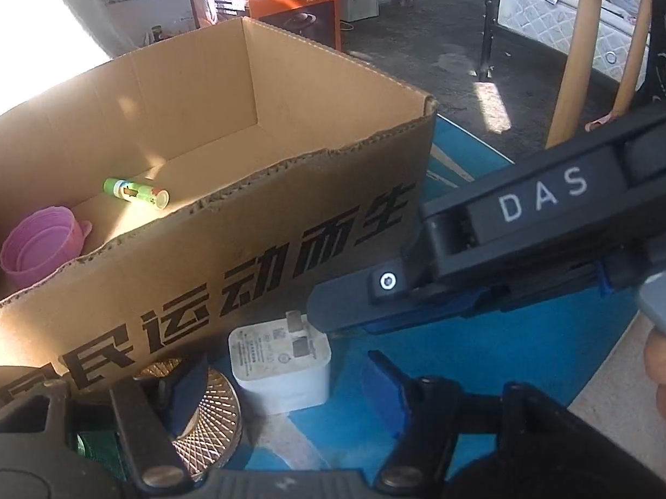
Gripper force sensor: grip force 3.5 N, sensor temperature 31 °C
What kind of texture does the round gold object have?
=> A ridged, crisscross pattern
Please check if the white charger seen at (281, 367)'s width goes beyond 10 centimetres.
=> Nope.
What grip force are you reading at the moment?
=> 3.5 N
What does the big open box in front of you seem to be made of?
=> It seems to be made of brown corrugated cardboard.
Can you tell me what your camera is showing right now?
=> A cardboard box holding a pink container and a small green tube sits on a blue surface, with a white charger and a round gold object beside it and black gripper parts in the foreground.
